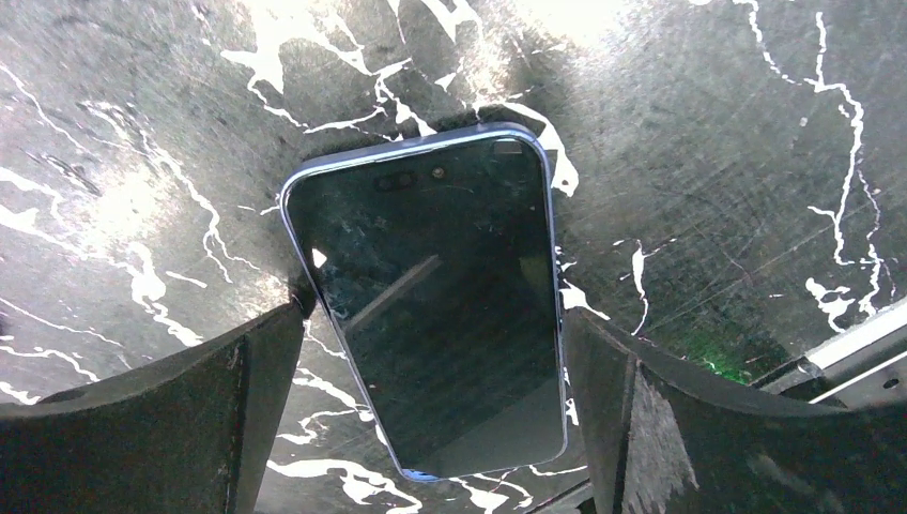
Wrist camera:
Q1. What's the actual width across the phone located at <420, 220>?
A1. about 7.1cm

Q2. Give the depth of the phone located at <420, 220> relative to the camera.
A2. about 12.8cm

